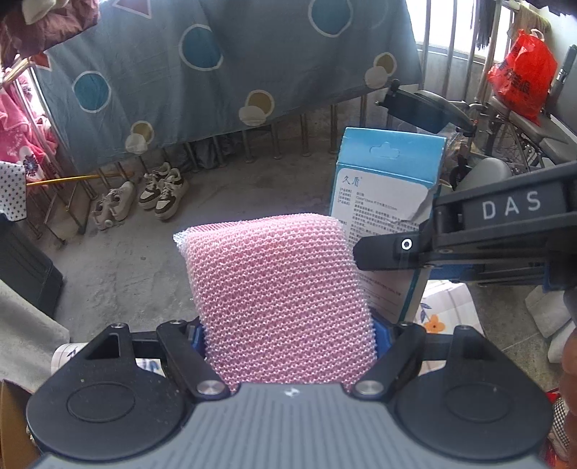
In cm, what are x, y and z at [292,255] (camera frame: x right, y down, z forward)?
(0.1, 0.3, 11.5)

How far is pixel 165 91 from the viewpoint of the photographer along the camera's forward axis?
100.9cm

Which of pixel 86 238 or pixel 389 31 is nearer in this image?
pixel 389 31

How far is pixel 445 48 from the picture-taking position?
0.902 m

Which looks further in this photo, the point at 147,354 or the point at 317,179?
the point at 317,179

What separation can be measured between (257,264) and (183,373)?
0.056 m

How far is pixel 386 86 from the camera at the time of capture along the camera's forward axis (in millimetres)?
1051

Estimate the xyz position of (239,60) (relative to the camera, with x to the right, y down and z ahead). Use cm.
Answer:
(-20.8, -79.2, 93.2)

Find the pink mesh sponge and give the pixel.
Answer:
(281, 299)

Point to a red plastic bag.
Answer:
(523, 76)

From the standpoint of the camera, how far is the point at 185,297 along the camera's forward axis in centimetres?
94.0

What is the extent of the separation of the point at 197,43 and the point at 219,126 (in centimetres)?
43.6

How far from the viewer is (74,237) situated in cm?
127.6

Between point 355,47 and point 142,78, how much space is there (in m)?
0.960

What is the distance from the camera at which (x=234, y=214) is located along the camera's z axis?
3.906ft

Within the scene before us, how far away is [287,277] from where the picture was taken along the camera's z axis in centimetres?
11.3

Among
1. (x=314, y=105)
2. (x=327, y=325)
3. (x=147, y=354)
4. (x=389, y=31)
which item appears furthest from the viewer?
(x=314, y=105)

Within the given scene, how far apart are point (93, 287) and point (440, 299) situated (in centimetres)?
130.8

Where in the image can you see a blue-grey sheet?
(216, 72)

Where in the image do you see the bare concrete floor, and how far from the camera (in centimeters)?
[119,267], 106.8 centimeters

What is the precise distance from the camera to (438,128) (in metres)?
0.706
